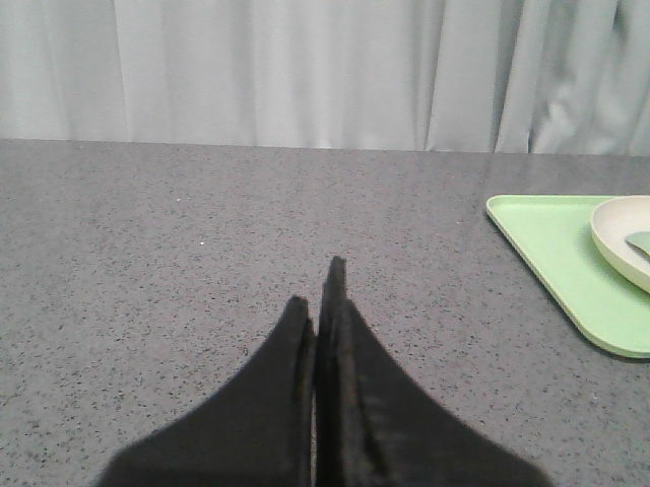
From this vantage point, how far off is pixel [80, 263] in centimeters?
It's roughly 46.2 cm from the lens.
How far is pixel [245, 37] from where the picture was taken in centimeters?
Somewhere near 67.5 cm.
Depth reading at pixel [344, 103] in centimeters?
It's about 73.4 cm away.
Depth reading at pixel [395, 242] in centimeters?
It's about 52.1 cm away.
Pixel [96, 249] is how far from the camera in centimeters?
Around 48.3 cm.
